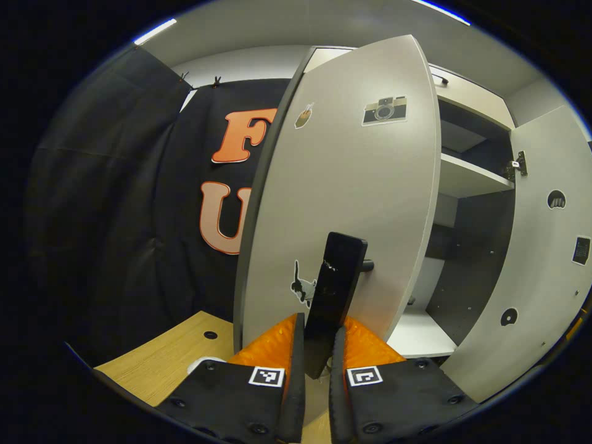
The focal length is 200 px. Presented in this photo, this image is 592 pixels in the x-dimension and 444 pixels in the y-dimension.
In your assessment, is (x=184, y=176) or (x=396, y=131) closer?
(x=396, y=131)

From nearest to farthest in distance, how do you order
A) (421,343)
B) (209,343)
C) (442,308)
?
(421,343), (442,308), (209,343)

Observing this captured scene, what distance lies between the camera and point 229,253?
782 mm

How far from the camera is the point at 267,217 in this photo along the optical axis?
285 millimetres

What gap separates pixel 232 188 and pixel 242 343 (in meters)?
0.64

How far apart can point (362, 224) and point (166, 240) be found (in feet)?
2.97

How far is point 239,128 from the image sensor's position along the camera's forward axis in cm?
77.7

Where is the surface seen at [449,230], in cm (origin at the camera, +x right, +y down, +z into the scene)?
(47.2, 2.8, 47.3)

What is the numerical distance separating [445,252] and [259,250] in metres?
0.56

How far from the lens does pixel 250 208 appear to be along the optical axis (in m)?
0.32

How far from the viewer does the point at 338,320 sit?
0.337 feet

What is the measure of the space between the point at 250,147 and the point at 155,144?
1.515ft

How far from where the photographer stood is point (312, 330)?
0.11 meters

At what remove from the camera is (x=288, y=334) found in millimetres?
103

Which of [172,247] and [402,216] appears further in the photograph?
[172,247]

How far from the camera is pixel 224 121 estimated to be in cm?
79.0

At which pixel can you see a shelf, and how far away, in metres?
(468, 179), 0.290 metres

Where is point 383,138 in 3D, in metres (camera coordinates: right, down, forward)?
(0.073, -0.082, 0.143)
